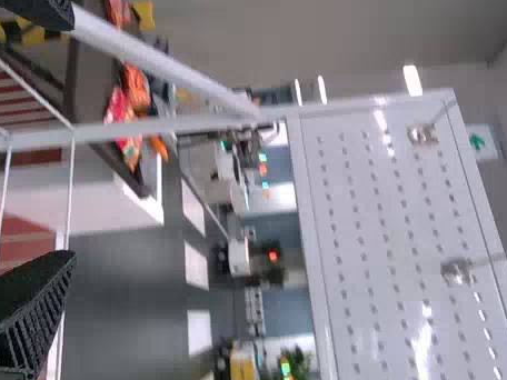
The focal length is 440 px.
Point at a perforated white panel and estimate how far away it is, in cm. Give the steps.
Position in the image: (400, 241)
Opposite edges: (309, 282), (501, 247)
Size in the image = sqrt((501 - 309)**2 + (282 - 247)**2) = 195 px
Real size ~ 19.1 cm
Distance from the camera = focal length * real size / size in the image = 440 * 19.1 / 195 = 43.1 cm
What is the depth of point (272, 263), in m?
7.933
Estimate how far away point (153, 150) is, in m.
1.744
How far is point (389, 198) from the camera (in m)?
0.448
